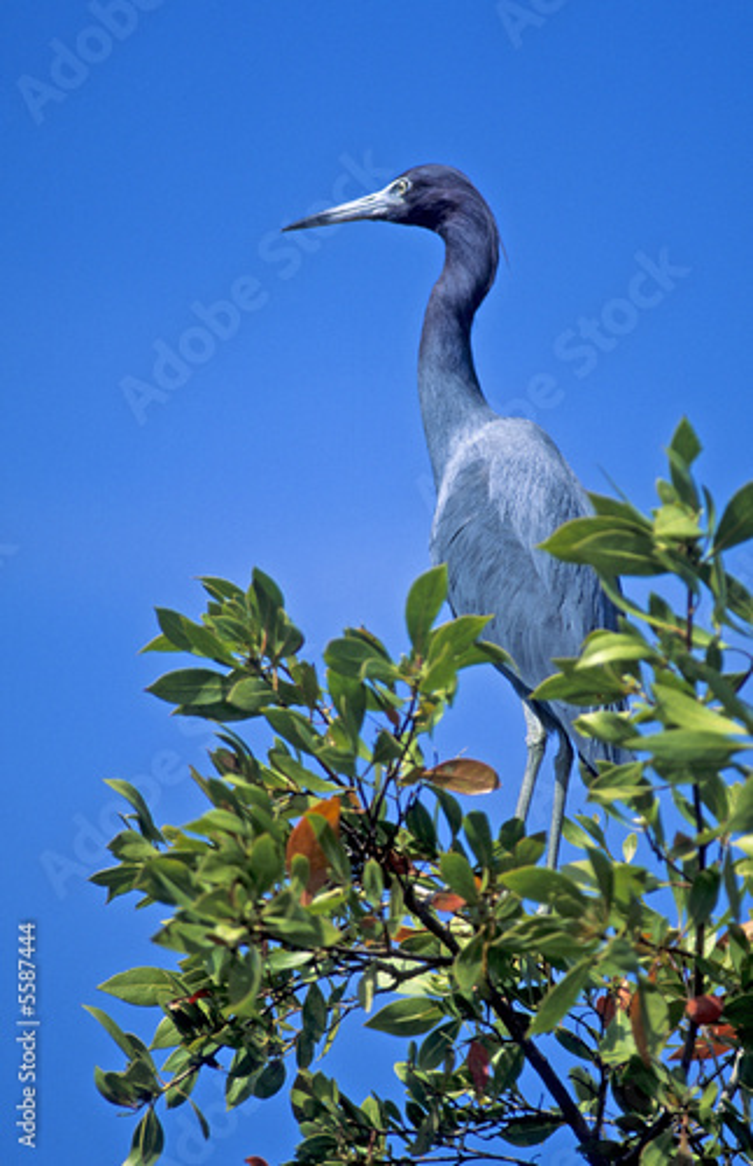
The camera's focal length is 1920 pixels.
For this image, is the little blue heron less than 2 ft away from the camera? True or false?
false

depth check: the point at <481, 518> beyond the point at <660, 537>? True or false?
true

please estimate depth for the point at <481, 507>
approximately 4.0 ft

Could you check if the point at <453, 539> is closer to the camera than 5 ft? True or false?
true

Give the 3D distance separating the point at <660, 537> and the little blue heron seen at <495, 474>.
approximately 1.7 ft

